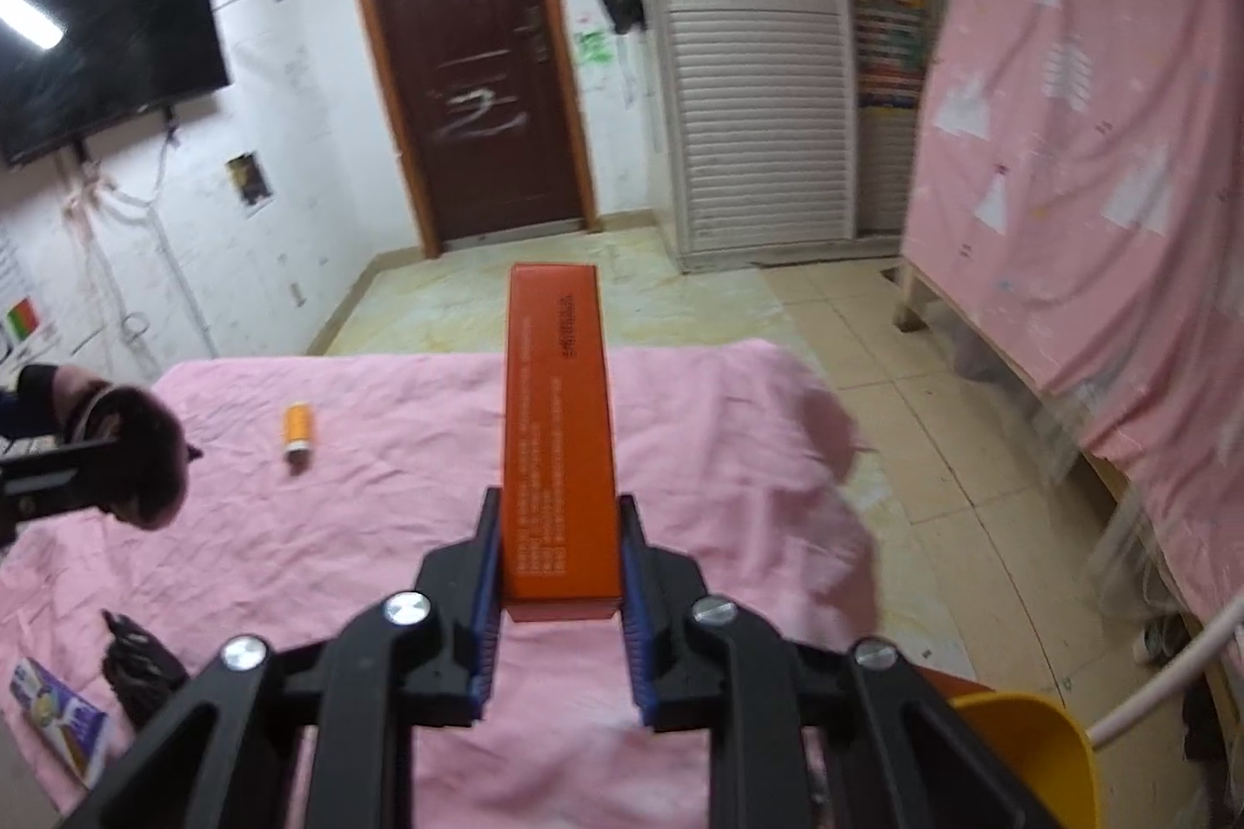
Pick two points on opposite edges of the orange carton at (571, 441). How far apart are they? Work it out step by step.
Physical size ≈ 2.3 cm
Endpoints: (505, 443), (612, 440)
Size in pixels = sqrt((612 - 505)^2 + (443 - 440)^2) = 107 px
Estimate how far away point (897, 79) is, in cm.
155.8
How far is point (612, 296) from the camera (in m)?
2.027
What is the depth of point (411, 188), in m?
2.469
